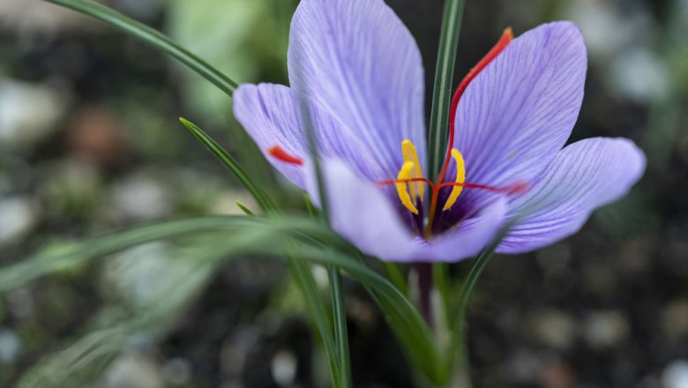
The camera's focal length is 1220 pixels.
What distance separates the red stigma thread at <452, 120> from the green leaf at <294, 261>? Answer in a sentence.
As the crow flies, the red stigma thread at <452, 120> to the green leaf at <294, 261> is 1.5 in.
How far is the green leaf at <294, 261> from where the picture was taken? Answer in a sentence.
The green leaf at <294, 261> has a depth from the camera of 8.2 in.
Compute the real length of the red stigma thread at <452, 120>. Answer in a sentence.
The object referred to as the red stigma thread at <452, 120> is roughly 1.5 in long.
